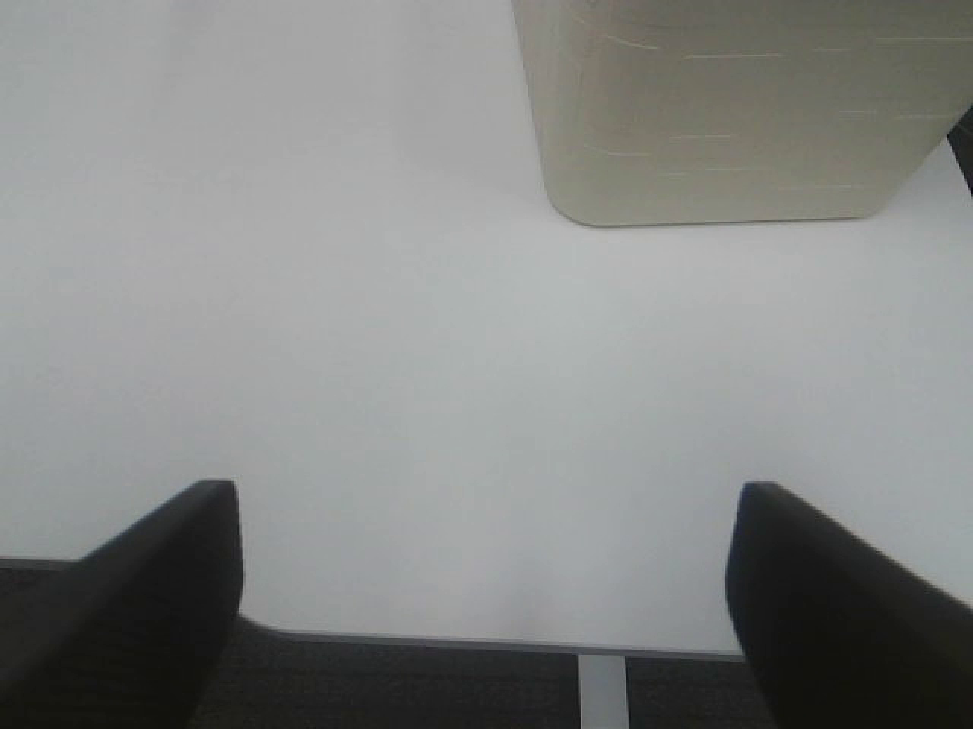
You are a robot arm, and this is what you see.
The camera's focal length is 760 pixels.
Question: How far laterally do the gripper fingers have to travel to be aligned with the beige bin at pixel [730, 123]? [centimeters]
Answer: 12.5cm to the right, more or less.

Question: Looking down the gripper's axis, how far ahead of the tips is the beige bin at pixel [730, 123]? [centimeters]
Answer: 28.4cm along the approach axis.

